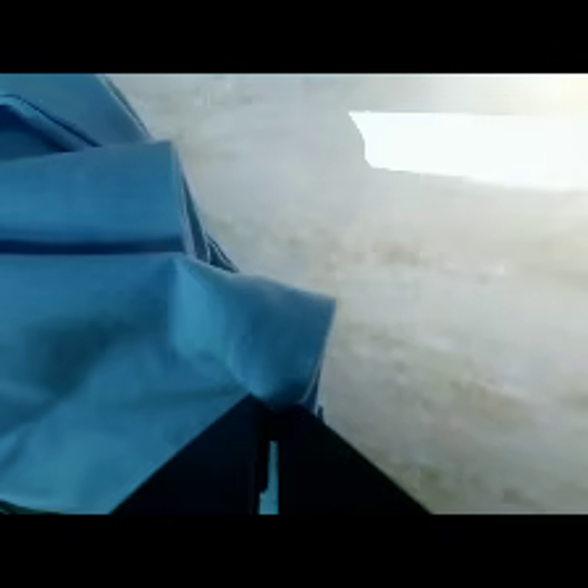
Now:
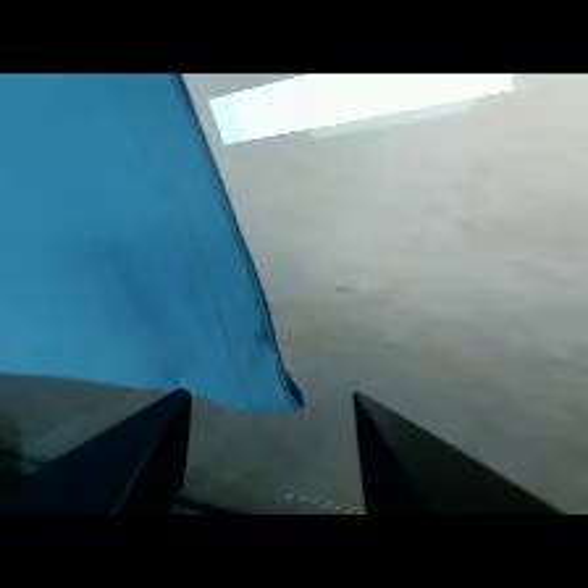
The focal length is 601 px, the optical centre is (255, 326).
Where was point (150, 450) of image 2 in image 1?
on the gripper
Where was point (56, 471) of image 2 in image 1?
on the gripper
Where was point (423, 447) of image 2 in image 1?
on the gripper
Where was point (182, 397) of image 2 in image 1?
on the gripper
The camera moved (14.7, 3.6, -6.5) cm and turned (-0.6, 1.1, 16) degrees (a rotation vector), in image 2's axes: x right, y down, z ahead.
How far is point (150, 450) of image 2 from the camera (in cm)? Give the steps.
In image 1: it moves with the camera, so can't triangulate
Depth ≈ 13.0 cm
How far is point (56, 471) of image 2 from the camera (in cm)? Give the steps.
In image 1: it moves with the camera, so can't triangulate
Depth ≈ 11.3 cm
